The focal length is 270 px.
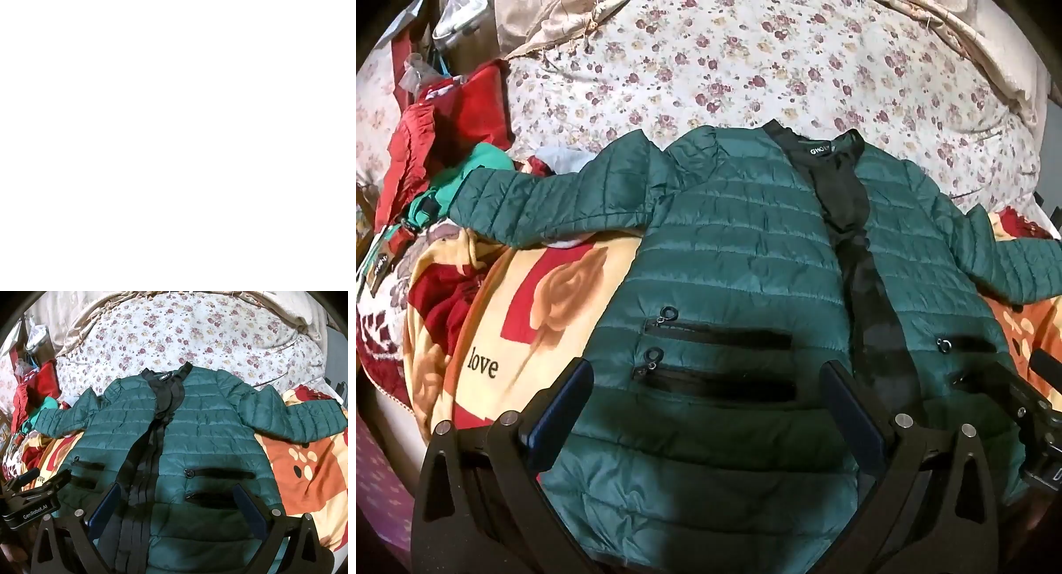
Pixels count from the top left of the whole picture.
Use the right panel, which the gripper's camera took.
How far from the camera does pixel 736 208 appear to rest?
0.315 metres

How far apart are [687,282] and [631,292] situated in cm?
4.9

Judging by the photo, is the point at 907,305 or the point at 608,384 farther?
the point at 907,305

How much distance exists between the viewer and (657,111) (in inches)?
17.15

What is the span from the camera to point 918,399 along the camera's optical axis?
0.496 ft

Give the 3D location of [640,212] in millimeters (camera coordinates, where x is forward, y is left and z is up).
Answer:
(304, 76, 91)

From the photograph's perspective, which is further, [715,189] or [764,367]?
[715,189]

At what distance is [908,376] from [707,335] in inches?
6.65

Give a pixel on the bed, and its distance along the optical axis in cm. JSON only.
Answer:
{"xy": [709, 66], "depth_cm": 38.8}

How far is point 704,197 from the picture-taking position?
1.055ft

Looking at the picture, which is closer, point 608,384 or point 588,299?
point 608,384

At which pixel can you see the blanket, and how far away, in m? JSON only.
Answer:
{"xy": [502, 318], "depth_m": 0.251}

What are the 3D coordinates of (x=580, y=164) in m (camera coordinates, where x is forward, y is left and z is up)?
(0.417, 0.226, 0.224)

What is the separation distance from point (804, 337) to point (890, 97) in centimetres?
54.0

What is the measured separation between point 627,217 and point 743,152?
209 millimetres

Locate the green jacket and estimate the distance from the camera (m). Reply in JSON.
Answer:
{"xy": [730, 247], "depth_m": 0.272}

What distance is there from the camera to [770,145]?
372 mm

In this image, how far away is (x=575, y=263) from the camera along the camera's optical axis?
31.6 cm

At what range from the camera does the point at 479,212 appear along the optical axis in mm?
310

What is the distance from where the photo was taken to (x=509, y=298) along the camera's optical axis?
0.274 m
